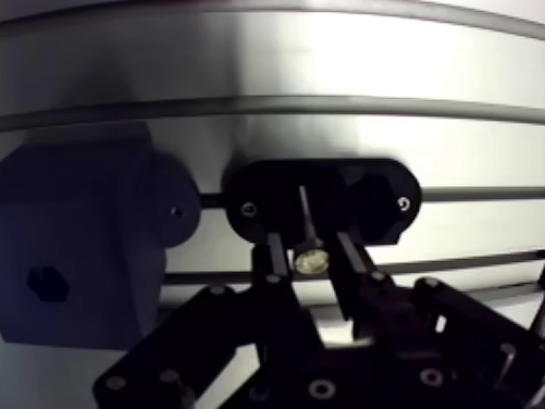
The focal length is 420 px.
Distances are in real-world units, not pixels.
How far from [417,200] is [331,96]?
7.2cm

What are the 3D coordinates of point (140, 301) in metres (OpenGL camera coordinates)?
(-0.054, -0.040, -0.163)

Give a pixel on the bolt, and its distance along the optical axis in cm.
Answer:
(310,261), 17.8 cm

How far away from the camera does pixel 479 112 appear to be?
21.2 centimetres

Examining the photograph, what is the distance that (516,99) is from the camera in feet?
0.67

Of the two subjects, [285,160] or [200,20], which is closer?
[200,20]

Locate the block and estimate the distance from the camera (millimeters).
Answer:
[79, 218], 136 millimeters

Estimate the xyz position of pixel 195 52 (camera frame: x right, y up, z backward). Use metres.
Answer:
(-0.034, 0.070, -0.180)

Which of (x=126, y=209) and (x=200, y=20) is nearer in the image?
(x=126, y=209)

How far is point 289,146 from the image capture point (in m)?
0.20

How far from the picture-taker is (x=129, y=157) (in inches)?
6.63

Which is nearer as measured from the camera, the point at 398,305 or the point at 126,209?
the point at 398,305

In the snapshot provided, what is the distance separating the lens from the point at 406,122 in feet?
0.67

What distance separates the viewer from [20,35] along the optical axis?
0.538 ft

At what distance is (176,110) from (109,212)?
79 millimetres

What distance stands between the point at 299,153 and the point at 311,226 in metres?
0.04

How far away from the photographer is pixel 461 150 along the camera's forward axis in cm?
21.5

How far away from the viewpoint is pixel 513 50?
19.0 centimetres

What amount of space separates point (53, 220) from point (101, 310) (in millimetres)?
43

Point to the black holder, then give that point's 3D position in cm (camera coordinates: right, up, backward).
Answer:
(374, 207), at (4.8, -0.1, -19.3)
